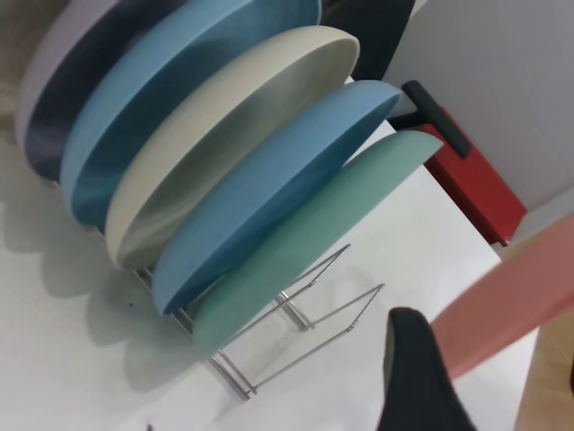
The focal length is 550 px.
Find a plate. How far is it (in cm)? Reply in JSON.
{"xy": [301, 156], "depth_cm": 26.6}
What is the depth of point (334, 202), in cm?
27.5
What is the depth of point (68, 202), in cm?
31.2
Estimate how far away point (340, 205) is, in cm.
27.3
